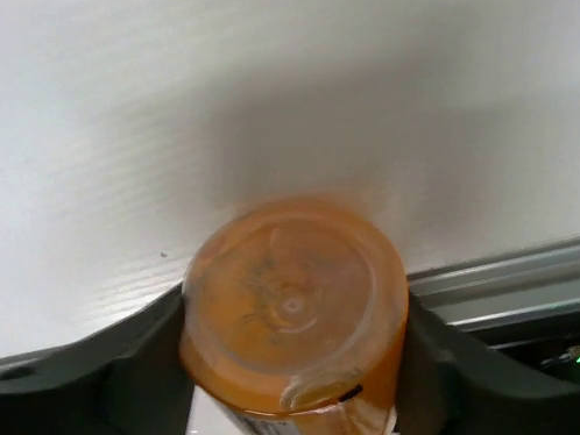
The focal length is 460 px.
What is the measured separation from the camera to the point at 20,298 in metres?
0.18

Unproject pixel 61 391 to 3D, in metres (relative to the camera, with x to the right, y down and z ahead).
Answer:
(-0.033, 0.025, 0.066)

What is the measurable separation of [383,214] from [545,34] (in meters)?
0.07

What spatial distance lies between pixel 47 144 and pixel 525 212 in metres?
0.14

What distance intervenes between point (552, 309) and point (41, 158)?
7.55 inches

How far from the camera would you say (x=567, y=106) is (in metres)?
0.12

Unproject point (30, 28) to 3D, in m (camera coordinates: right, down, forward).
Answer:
(-0.056, -0.041, 0.105)

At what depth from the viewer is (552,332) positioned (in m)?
0.18

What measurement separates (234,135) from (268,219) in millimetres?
26

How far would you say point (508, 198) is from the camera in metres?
0.14

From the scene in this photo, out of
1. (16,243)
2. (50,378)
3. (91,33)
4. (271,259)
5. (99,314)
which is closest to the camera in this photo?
(50,378)

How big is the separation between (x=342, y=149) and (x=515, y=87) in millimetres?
46

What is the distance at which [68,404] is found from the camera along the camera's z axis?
6.7 centimetres

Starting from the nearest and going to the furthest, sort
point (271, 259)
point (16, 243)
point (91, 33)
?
point (91, 33), point (271, 259), point (16, 243)

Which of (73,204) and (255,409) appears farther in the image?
(73,204)

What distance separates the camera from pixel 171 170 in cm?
13.3

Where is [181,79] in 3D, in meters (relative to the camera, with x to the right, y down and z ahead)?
(-0.026, -0.033, 0.113)

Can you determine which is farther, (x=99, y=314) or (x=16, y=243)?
(x=99, y=314)

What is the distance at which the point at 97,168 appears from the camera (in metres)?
0.13

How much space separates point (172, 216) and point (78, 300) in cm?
6.6

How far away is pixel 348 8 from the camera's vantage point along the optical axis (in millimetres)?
100

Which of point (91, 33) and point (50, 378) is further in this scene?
point (91, 33)

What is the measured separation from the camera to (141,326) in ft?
0.34
